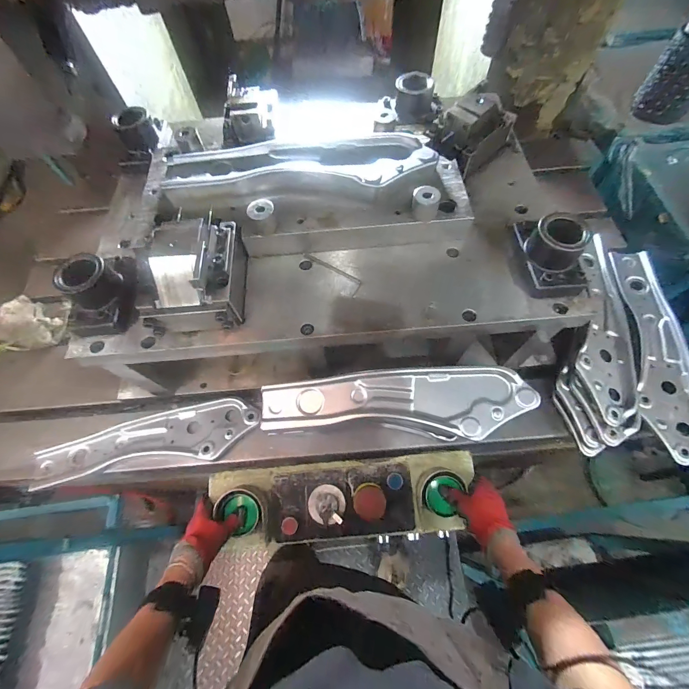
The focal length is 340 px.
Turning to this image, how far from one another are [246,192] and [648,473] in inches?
74.96

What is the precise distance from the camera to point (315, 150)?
1.922 ft

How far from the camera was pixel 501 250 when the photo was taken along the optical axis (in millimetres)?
562

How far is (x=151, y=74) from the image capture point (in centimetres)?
96.6

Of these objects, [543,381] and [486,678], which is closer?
[486,678]

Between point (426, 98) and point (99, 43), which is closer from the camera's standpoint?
point (426, 98)

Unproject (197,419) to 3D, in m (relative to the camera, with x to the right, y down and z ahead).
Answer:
(-0.292, 0.149, 0.676)

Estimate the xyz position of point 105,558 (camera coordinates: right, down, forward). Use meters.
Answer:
(-0.677, 0.606, 0.963)

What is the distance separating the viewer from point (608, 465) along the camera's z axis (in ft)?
5.175

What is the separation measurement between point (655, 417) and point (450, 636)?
1.955ft

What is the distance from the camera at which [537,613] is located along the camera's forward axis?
0.408 meters

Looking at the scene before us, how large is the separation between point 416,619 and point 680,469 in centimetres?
167.1

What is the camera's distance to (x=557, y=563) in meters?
1.295

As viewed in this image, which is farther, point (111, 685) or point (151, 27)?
point (151, 27)

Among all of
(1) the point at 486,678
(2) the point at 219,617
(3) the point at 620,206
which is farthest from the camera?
(3) the point at 620,206

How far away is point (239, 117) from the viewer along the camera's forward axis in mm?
603

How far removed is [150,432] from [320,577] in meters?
0.420

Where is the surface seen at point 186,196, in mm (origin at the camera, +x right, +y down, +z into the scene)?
(-265, -249, 569)

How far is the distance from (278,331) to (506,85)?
2.828ft

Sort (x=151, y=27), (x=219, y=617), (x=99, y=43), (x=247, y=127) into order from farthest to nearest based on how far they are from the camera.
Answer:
(x=151, y=27), (x=99, y=43), (x=247, y=127), (x=219, y=617)

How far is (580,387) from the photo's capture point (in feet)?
2.032

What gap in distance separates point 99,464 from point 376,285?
61.9 cm

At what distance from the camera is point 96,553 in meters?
0.970
